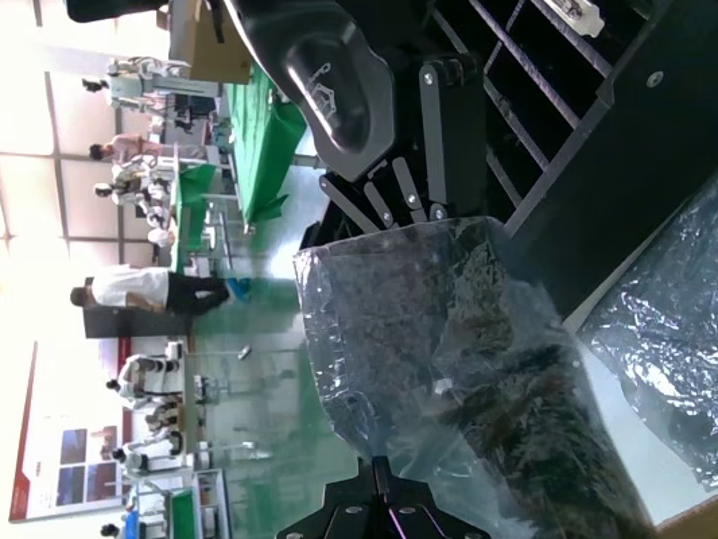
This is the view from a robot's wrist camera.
Estimate the distance from the camera to point (235, 290). I need it in feet. Tell me briefly.
20.0 ft.
How much distance separates the camera from point (129, 171) in feet? Tell me briefly.
The camera is 19.0 ft from point (129, 171).
Which has the lower depth value, point (218, 55) or point (231, 161)? Tell me briefly.
Point (218, 55) is nearer the lens.
Give the 3D distance separating point (218, 55) and point (702, 505). I need it in feet. Tell me briefly.
Looks like 6.5 ft.
How far is point (201, 155) from me, looking through this camera in feet? Tell me briefly.
About 20.2 ft.
How far is point (201, 155) away from point (241, 64) in feet? Tell me briefly.
It's about 14.6 ft.
